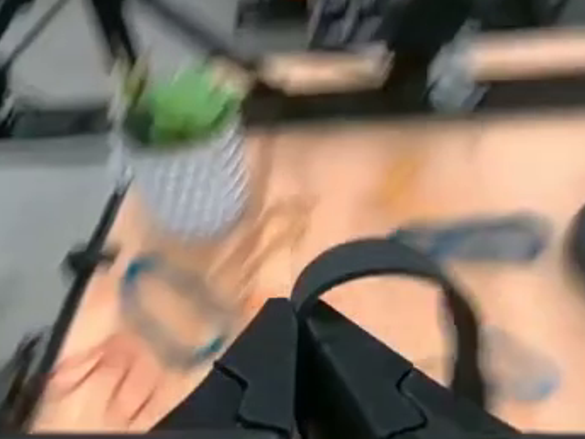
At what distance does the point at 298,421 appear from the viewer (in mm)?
95

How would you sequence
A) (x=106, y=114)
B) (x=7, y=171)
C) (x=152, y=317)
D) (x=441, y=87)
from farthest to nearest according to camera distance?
(x=7, y=171) > (x=106, y=114) > (x=441, y=87) > (x=152, y=317)

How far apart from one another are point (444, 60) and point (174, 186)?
0.401m

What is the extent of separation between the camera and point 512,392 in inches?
17.73

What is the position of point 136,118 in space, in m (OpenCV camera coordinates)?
(-0.153, -0.099, 0.529)

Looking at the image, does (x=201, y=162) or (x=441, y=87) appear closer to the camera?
(x=201, y=162)

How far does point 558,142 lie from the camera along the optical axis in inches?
26.08

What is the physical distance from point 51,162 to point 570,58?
83.28 inches

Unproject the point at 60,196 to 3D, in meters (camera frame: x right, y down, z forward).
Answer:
(-0.944, -0.094, 2.152)

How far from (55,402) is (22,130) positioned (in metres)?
0.480

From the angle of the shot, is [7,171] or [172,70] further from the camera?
[7,171]

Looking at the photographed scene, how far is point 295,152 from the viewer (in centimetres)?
70.3

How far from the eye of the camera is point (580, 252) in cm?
51.5

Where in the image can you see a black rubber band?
(383,291)

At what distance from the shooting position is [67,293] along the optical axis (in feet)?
1.875

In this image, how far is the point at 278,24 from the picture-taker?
270.9cm

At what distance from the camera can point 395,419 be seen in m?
0.062

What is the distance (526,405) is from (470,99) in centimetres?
40.1
